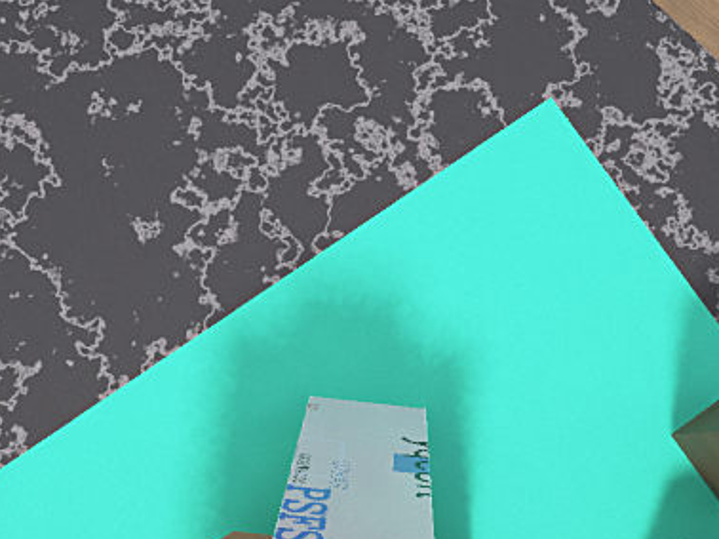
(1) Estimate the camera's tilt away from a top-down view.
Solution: 8°.
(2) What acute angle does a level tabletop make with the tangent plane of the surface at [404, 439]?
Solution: 71°.
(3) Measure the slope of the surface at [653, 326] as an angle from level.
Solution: 0°.
